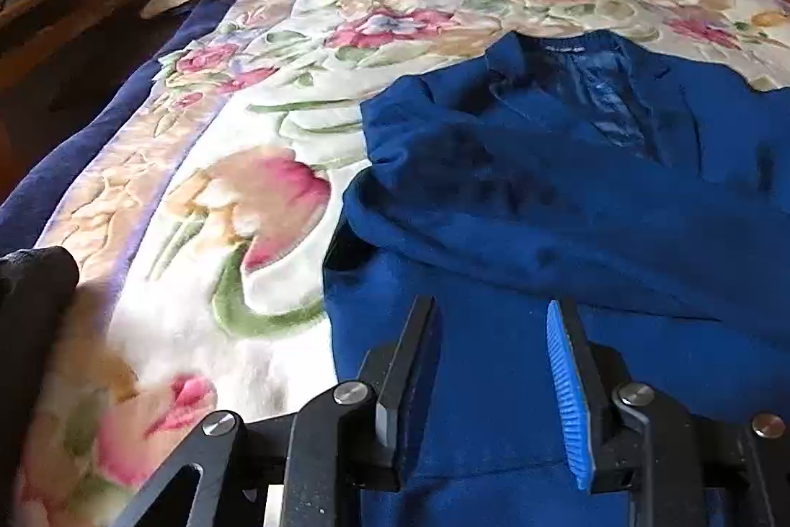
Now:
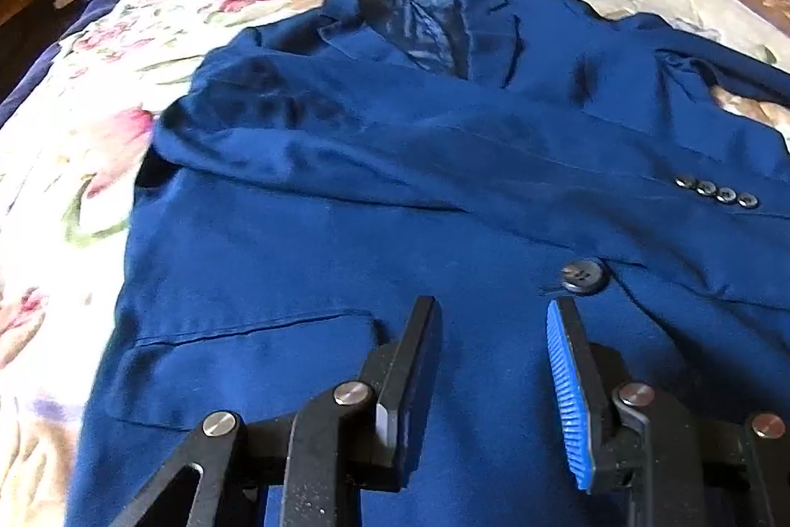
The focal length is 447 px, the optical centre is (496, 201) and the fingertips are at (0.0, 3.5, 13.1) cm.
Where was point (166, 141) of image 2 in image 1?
[367, 222]
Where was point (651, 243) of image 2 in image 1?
out of view
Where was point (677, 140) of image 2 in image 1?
out of view
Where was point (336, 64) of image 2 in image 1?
[539, 139]
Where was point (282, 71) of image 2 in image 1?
[486, 144]
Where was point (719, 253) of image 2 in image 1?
out of view
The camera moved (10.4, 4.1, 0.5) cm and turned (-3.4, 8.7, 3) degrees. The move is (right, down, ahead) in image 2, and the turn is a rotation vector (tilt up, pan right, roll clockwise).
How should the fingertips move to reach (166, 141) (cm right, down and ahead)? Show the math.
In image 1: (367, 222)
Lens distortion: too large to triangulate
Depth ≈ 23.2 cm
Right of the camera ≈ -21.6 cm
Down from the camera ≈ -3.9 cm
Offset = (right, down, depth) − fingertips = (-21.6, -3.9, 23.2) − (0.0, 3.5, 13.1) = (-21.6, -7.4, 10.1) cm
Would the fingertips close on that exact spot? no
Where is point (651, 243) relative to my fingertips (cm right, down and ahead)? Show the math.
In image 1: out of view, so can't triangulate
Depth ≈ 20.4 cm
Right of the camera ≈ 7.4 cm
Down from the camera ≈ 2.0 cm
Offset = (right, down, depth) − fingertips = (7.4, 2.0, 20.4) − (0.0, 3.5, 13.1) = (7.4, -1.5, 7.3) cm
Would the fingertips close on that exact spot? no
